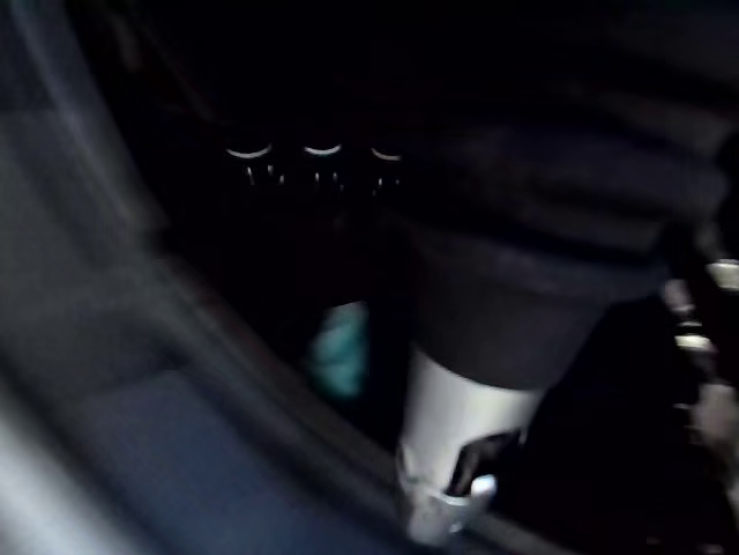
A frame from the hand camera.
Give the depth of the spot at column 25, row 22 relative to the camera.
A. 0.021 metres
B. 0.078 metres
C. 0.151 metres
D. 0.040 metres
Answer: B
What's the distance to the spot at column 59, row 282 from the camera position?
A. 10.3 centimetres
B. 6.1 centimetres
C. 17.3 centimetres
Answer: A
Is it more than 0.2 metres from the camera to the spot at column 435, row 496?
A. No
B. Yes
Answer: A
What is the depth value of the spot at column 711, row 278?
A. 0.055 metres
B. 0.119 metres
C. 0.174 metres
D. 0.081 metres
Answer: D
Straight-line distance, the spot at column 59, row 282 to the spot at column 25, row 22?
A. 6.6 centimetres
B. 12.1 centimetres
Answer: A
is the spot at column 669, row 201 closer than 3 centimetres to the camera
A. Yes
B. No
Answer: B
